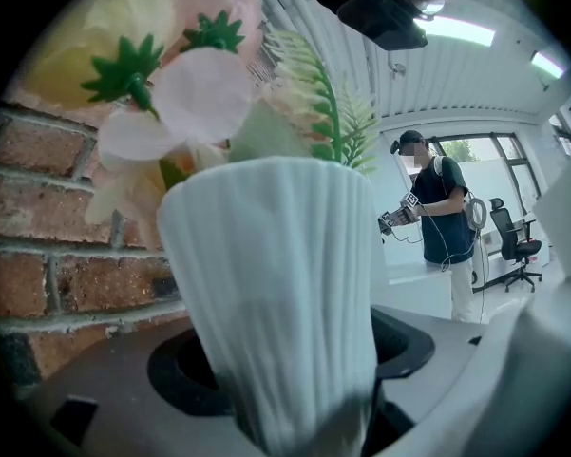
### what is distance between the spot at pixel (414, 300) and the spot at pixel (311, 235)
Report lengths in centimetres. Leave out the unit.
85.9

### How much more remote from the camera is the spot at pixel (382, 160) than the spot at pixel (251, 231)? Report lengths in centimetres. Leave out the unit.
170.4

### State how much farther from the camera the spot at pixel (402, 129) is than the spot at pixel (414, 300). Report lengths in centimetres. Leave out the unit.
114.1

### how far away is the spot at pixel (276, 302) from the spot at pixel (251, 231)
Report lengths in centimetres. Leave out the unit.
3.0

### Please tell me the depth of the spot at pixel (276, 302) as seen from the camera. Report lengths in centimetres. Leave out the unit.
5.4

